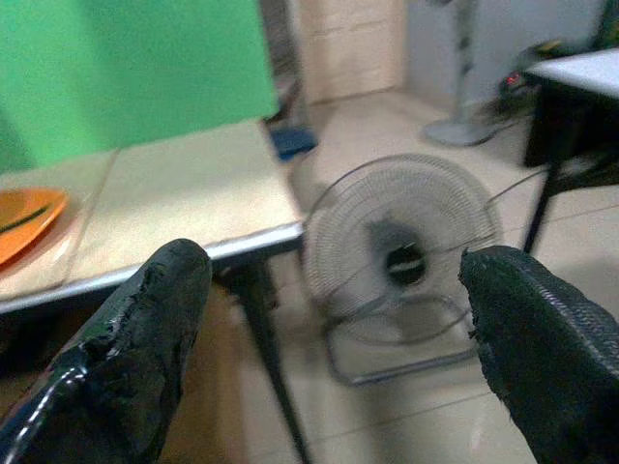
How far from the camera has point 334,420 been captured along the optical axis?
3.156ft

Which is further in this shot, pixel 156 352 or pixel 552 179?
pixel 552 179

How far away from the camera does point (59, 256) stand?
16.33 inches

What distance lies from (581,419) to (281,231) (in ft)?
1.140

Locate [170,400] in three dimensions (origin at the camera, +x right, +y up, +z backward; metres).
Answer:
(-0.025, -0.031, -0.071)

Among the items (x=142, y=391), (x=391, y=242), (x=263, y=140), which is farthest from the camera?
(x=391, y=242)

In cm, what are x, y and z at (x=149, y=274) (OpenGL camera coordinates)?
(-3.0, -0.9, -7.4)

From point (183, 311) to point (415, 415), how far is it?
0.996 meters

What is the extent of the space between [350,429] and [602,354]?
3.242ft

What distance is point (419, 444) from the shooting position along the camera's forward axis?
0.870m

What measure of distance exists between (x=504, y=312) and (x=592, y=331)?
0.77 inches

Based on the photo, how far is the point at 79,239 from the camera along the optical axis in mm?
440

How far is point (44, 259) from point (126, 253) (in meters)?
0.091

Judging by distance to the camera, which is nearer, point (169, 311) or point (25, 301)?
point (169, 311)

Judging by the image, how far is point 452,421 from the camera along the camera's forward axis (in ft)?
2.946

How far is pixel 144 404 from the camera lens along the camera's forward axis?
2.54 inches

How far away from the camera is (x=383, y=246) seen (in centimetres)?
95.2

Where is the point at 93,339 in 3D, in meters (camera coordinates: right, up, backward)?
(-0.034, -0.017, -0.061)

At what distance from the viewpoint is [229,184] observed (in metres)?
0.502

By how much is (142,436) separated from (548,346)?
0.233 ft

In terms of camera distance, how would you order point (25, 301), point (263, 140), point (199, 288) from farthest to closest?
1. point (263, 140)
2. point (25, 301)
3. point (199, 288)

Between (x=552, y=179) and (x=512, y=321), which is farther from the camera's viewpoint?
(x=552, y=179)

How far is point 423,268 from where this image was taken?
934 millimetres
